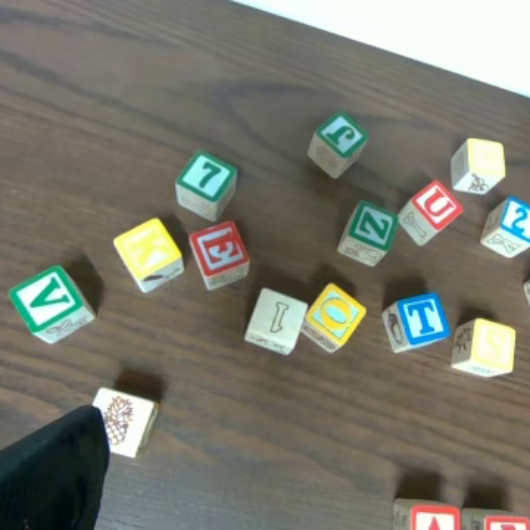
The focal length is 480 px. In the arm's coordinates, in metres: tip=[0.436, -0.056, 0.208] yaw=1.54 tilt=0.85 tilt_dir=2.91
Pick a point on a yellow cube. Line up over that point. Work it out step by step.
Yellow cube: pixel (334, 315)
Going straight down, the gripper lands at: (236, 444)
Gap right in the picture ~ 0.053 m
Gap up in the picture ~ 0.076 m
Picture right, in the arm's axes = (cos(yaw), sin(yaw)) = (cos(1.54), sin(1.54)) = (0.031, 1.000)
Picture up, in the arm's axes = (-sin(yaw), cos(yaw)) = (-1.000, 0.031)
Move = gap right * picture right + gap up * picture up = 0.053 * (0.031, 1.000) + 0.076 * (-1.000, 0.031) = (-0.074, 0.055) m
Target = tip + move = (0.436, -0.056) + (-0.074, 0.055) = (0.362, -0.001) m
Length of the move = sqrt((-0.074)**2 + 0.055**2) = 0.092 m
Lined up to begin with (within 0.02 m)? 0.092 >= 0.02, so no
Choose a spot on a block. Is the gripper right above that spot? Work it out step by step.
Block: pixel (49, 302)
Going straight down, the gripper lands at: (236, 444)
Gap right in the picture ~ -0.110 m
Gap up in the picture ~ 0.072 m
Picture right, in the arm's axes = (cos(yaw), sin(yaw)) = (cos(1.54), sin(1.54)) = (0.031, 1.000)
Picture up, in the arm's axes = (-sin(yaw), cos(yaw)) = (-1.000, 0.031)
Move = gap right * picture right + gap up * picture up = -0.110 * (0.031, 1.000) + 0.072 * (-1.000, 0.031) = (-0.075, -0.108) m
Target = tip + move = (0.436, -0.056) + (-0.075, -0.108) = (0.361, -0.164) m
Length of the move = sqrt((-0.075)**2 + (-0.108)**2) = 0.131 m
Lined up (within 0.02 m)? 0.131 >= 0.02, so no
